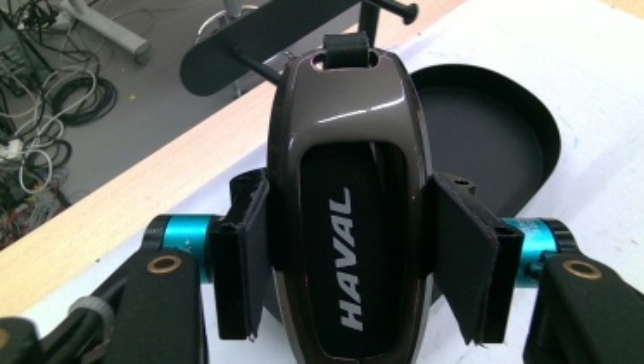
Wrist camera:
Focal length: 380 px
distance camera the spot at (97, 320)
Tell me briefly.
The distance from the camera to the spot at (97, 320) is 0.061 m.
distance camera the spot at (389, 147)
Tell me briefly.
The distance from the camera to the spot at (389, 147) is 0.081 m.
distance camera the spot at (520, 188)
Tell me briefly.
The distance from the camera to the spot at (520, 188) is 0.325 m.
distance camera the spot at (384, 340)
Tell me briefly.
The distance from the camera to the spot at (384, 340) is 0.084 m.
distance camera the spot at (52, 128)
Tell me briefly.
The distance from the camera to the spot at (52, 128) is 1.246 m.
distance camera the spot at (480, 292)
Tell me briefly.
The distance from the camera to the spot at (480, 292) is 0.069 m.
